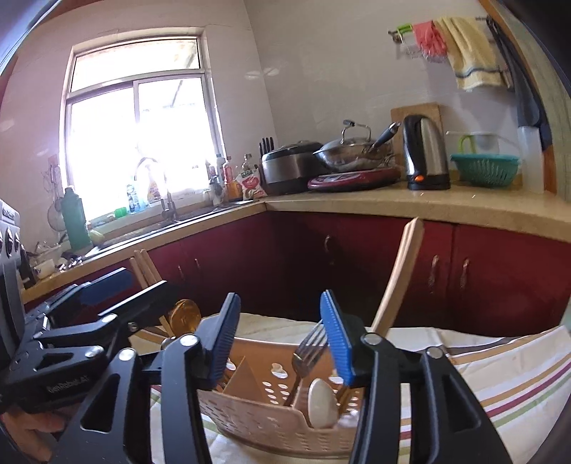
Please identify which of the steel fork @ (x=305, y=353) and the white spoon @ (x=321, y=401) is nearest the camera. the white spoon
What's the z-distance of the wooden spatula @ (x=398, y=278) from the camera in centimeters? 12.8 centimeters
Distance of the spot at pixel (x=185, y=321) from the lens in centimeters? 19.2 centimeters
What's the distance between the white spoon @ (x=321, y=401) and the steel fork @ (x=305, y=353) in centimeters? 4.4 centimeters
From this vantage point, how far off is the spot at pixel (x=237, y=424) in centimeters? 16.5 centimeters
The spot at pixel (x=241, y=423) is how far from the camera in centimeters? 15.8 centimeters
